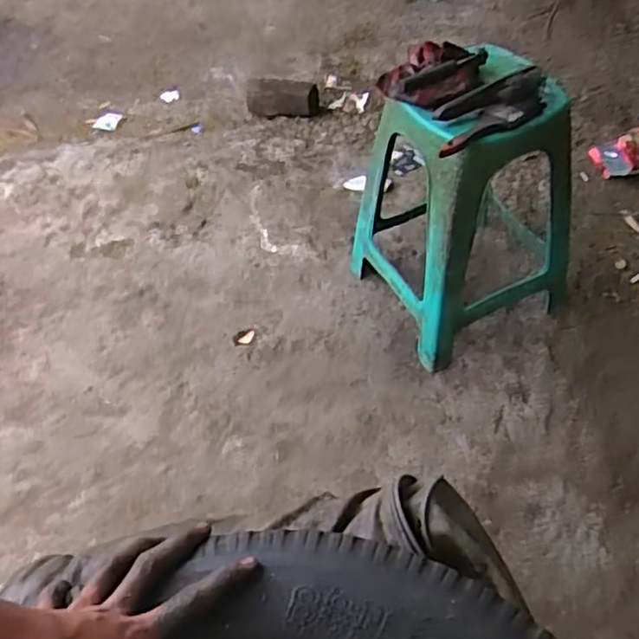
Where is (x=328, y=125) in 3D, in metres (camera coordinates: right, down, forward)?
(0.024, -0.523, 1.829)

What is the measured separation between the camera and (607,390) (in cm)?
128.5

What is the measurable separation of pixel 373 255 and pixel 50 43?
1.781m

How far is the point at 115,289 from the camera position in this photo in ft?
4.988

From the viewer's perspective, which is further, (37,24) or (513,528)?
(37,24)

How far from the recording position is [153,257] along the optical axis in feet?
5.196

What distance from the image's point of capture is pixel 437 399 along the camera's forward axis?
1.257 meters

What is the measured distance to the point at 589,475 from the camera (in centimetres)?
116.1

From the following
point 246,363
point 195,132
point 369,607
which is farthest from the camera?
point 195,132

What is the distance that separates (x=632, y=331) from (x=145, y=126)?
4.651ft

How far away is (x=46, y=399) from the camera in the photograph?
133.5 cm

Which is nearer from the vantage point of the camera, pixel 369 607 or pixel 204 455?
pixel 369 607

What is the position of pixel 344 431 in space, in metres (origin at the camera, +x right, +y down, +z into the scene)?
(0.045, 0.203, 1.228)

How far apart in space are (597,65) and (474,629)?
6.128 ft

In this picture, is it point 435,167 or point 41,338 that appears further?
point 41,338

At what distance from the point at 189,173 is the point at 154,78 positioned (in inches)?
24.06

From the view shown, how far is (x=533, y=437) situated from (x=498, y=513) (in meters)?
0.155

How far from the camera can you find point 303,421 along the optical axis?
4.130 ft

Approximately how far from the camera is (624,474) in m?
1.163

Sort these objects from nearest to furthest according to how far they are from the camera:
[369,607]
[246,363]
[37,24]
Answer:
1. [369,607]
2. [246,363]
3. [37,24]

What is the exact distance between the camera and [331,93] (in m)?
1.961

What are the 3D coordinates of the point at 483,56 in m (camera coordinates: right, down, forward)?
(0.264, -0.422, 1.091)

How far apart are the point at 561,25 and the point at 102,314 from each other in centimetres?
160.2
